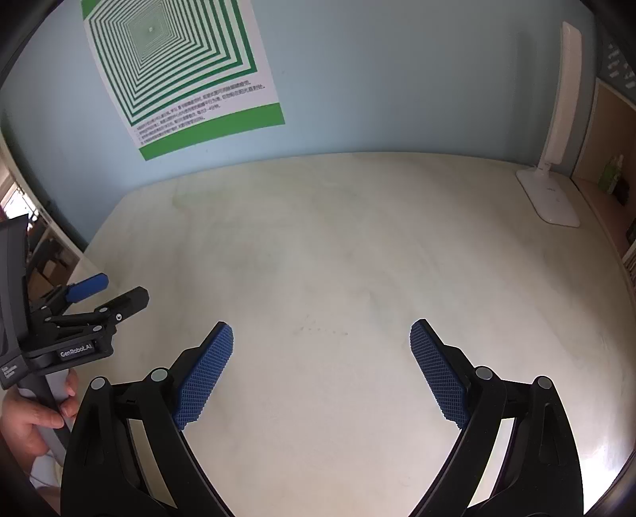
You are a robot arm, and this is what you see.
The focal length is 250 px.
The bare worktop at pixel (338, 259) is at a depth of 30.1cm.
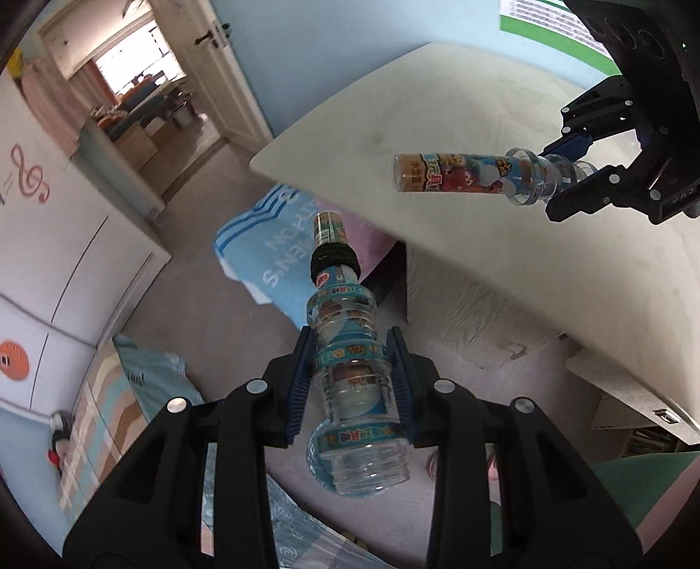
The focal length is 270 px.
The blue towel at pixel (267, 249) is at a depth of 63.8cm.
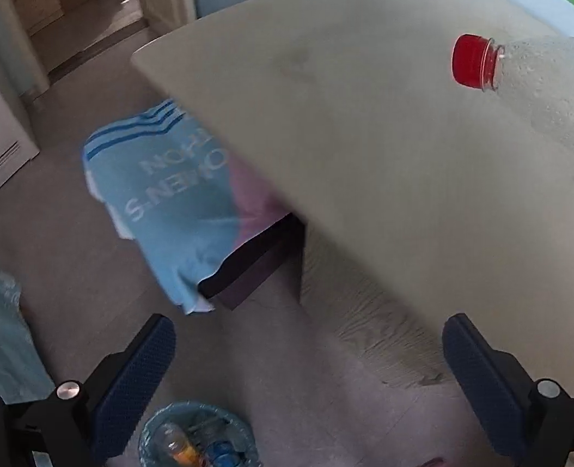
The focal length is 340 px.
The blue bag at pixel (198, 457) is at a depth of 57.9cm.
